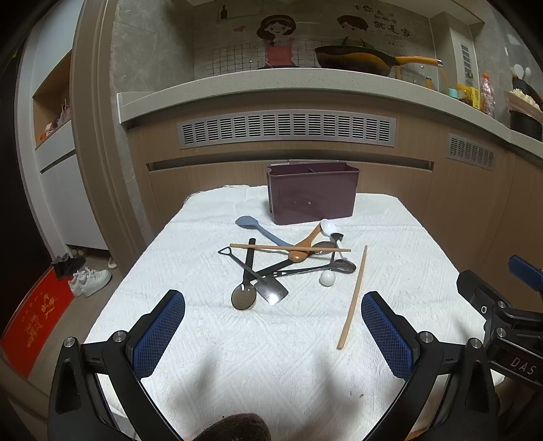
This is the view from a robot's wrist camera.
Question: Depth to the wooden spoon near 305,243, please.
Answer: 352 mm

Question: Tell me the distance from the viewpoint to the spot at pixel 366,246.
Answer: 342 mm

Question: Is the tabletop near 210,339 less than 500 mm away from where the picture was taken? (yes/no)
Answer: yes

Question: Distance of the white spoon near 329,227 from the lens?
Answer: 389 mm

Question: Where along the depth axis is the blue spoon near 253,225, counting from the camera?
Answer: 418 mm

